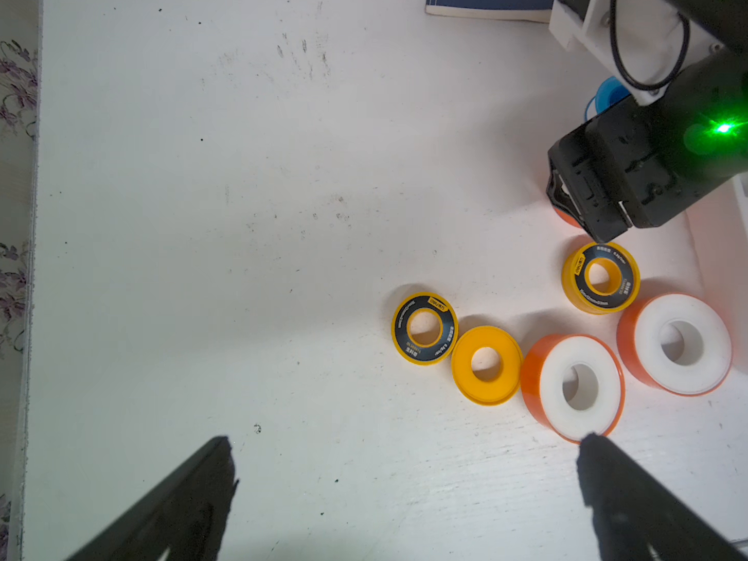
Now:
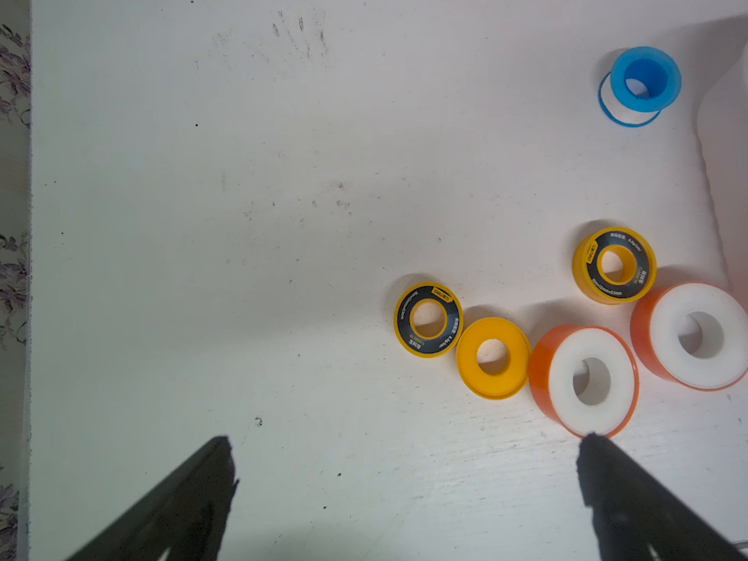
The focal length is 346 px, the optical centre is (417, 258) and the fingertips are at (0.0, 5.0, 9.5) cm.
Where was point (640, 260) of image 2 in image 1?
[625, 272]
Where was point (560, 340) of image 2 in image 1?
[550, 348]
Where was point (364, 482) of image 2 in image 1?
[361, 488]
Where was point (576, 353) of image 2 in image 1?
[565, 361]
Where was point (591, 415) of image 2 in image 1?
[580, 420]
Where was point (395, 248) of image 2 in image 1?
[393, 260]
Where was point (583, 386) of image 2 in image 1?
[572, 392]
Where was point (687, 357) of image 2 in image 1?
[669, 365]
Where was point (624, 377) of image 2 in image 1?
[611, 383]
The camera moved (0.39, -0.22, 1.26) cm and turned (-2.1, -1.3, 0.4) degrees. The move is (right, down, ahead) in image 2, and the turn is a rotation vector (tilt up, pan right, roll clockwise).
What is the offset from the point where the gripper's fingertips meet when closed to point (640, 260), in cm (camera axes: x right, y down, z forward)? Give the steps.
Match in image 1: (625, 272)
Lens distortion: small
Without the rotation = (625, 272) rotated by (2.1, 1.3, -0.4) degrees = (636, 258)
Disparity in x = 636 - 640 = -4 px, too small to triangulate
Depth by eye ≈ 26.2 cm
Right of the camera = (x - centre x) * depth / focal length = (640 - 417) * 26.2 / 346 = 16.9 cm
Down from the camera = (y - centre y) * depth / focal length = (260 - 258) * 26.2 / 346 = 0.2 cm
Offset = (right, down, depth) - fingertips = (16.9, 0.2, 26.2) - (0.0, 5.0, 9.5) = (16.9, -4.8, 16.7) cm
Between the fingers? no
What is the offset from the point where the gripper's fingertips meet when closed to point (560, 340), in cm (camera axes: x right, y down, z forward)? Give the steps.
Match in image 1: (550, 348)
Lens distortion: small
Without the rotation = (550, 348) rotated by (2.1, 1.3, -0.4) degrees = (558, 334)
Disparity in y = 334 - 340 = -6 px, too small to triangulate
Depth by eye ≈ 23.7 cm
Right of the camera ≈ 9.8 cm
Down from the camera ≈ 5.3 cm
Offset = (right, down, depth) - fingertips = (9.8, 5.3, 23.7) - (0.0, 5.0, 9.5) = (9.8, 0.3, 14.2) cm
Between the fingers? no
